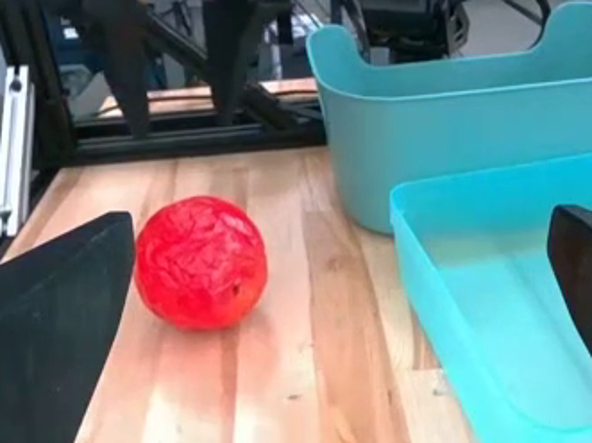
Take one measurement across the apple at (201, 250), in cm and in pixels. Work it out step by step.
Real size: about 7.8 cm
Endpoints: (201, 195), (201, 331)
Apparent size = 331 - 195 = 136 px
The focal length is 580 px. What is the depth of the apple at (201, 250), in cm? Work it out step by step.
Distance from the camera = focal length * real size / apparent size = 580 * 7.8 / 136 = 33.3 cm
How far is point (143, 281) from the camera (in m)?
0.332
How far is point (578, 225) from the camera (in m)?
0.099
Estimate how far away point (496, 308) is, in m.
0.358
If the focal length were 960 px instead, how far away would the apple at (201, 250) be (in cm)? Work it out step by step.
Distance from the camera = focal length * real size / apparent size = 960 * 7.8 / 136 = 55.1 cm
